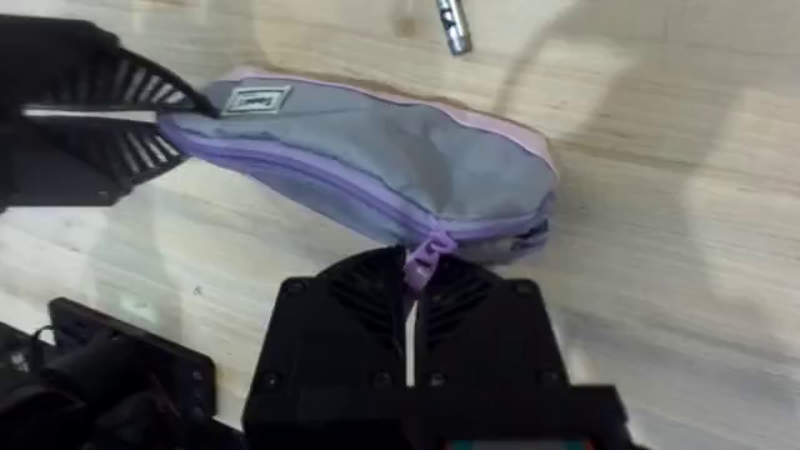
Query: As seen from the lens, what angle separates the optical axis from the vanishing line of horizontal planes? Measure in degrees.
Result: 61
